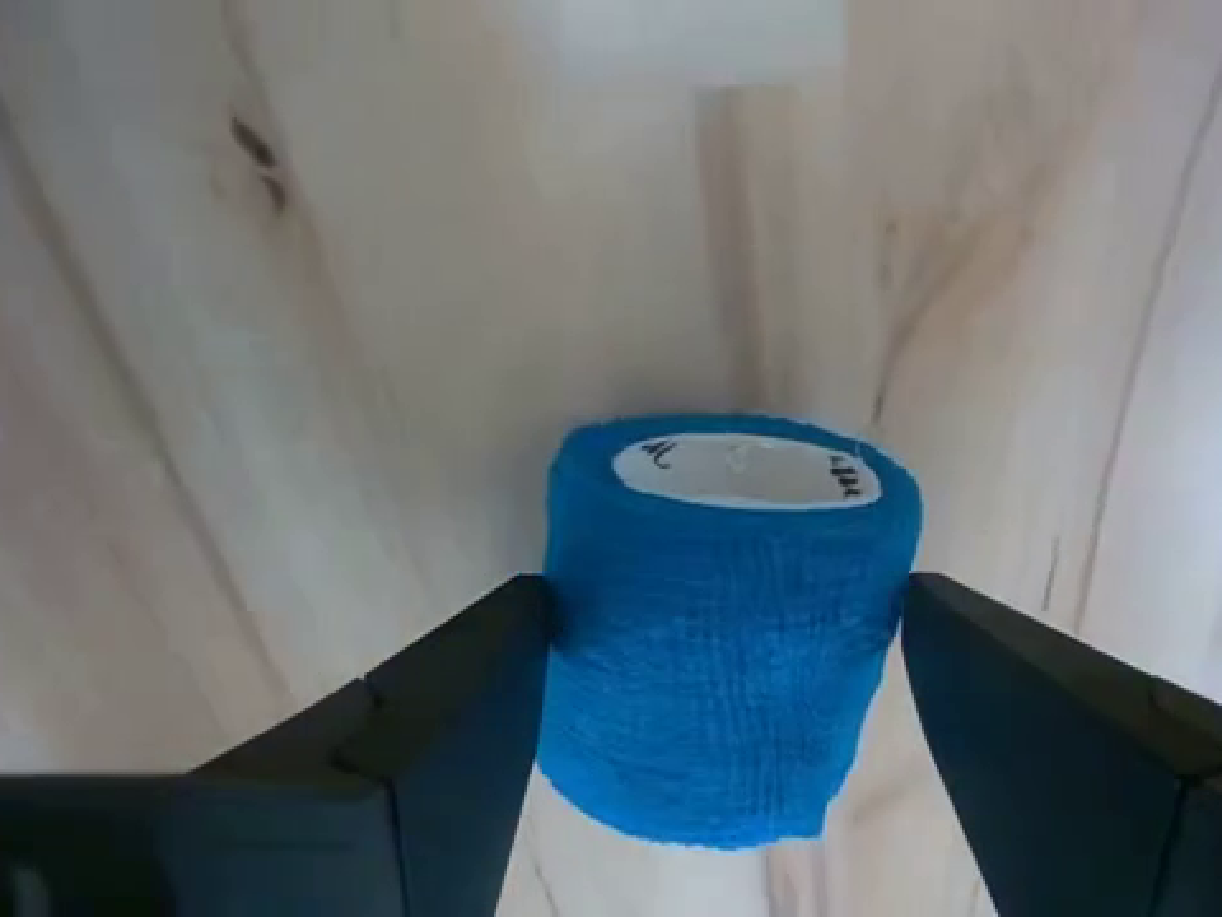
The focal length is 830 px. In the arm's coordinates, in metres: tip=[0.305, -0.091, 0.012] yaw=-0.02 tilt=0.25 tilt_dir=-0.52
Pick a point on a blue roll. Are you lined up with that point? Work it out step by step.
Blue roll: at (726, 625)
Where the gripper would land: (726, 603)
Gap right in the image: about -0.003 m
Gap up in the image: about 0.006 m, ignoring height (the point only appears below the landing spot because of the viewpoint)
Image right, in the arm's axes = (cos(yaw), sin(yaw)) = (cos(-0.02), sin(-0.02)) = (1.000, -0.020)
Image up, in the arm's axes = (-sin(yaw), cos(yaw)) = (0.020, 1.000)
Move = gap right * image right + gap up * image up = -0.003 * (1.000, -0.020) + 0.006 * (0.020, 1.000) = (-0.003, 0.006) m
Goal = tip + move = (0.305, -0.091) + (-0.003, 0.006) = (0.302, -0.085) m
Length of the move = sqrt((-0.003)^2 + 0.006^2) = 0.007 m
Lined up (within 0.02 m)? 0.007 < 0.02, so yes
